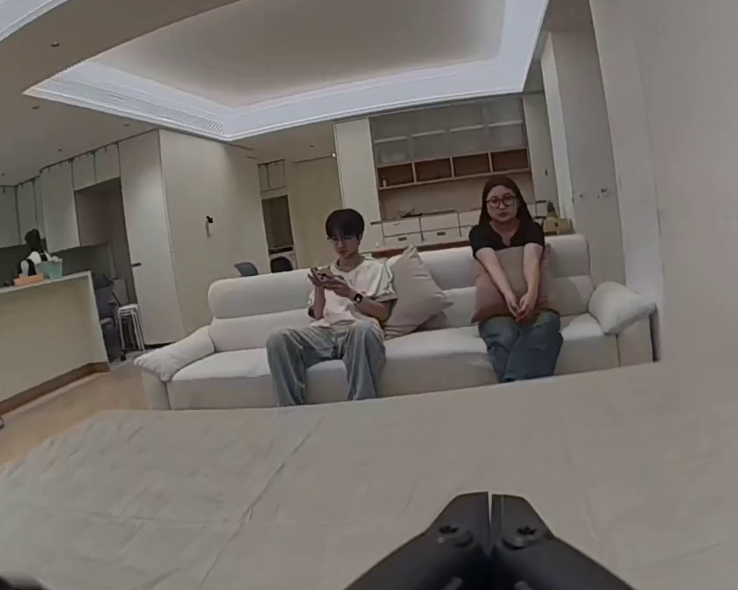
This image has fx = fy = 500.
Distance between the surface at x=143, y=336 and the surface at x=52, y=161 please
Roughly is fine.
8 feet
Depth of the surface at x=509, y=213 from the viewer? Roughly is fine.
8 feet
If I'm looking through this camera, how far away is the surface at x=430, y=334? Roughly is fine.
8 feet
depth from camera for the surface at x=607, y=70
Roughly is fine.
7 feet
